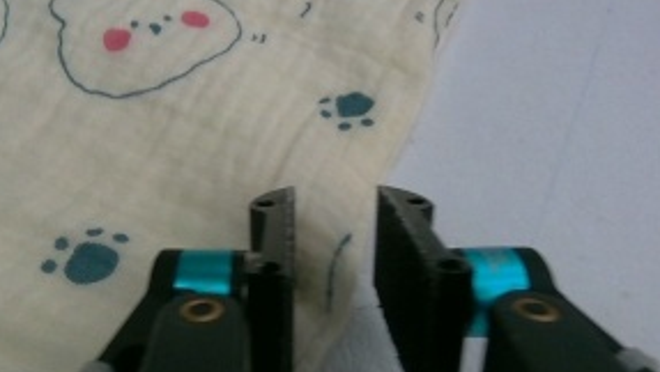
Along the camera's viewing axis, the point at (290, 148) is 0.117 m out.
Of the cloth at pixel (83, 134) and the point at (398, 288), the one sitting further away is the cloth at pixel (83, 134).
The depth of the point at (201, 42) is 0.145 m.
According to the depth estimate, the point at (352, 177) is 0.114 m from the camera.
